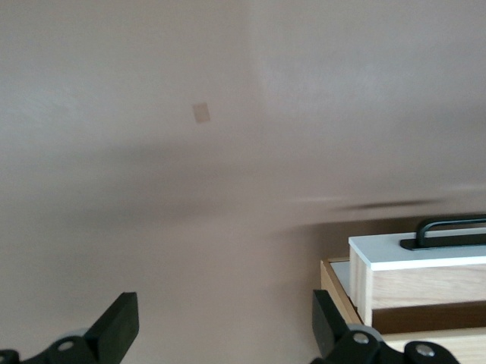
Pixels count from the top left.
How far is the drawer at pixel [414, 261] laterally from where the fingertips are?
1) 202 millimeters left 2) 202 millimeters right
2) 202 millimeters right
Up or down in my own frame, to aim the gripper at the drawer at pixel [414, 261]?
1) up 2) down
2) down
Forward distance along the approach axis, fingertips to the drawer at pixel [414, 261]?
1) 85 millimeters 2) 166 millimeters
2) 166 millimeters
